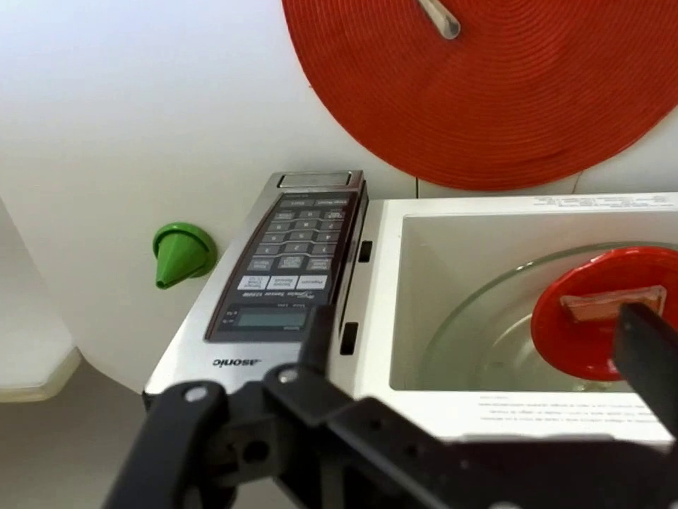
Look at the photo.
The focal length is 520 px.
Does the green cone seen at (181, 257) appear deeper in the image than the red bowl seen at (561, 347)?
yes

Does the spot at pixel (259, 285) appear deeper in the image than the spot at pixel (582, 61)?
no

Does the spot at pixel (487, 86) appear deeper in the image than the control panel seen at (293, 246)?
yes

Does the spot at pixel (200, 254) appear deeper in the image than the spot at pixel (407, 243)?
yes

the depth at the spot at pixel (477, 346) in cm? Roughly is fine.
53

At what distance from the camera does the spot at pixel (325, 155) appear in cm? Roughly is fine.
51

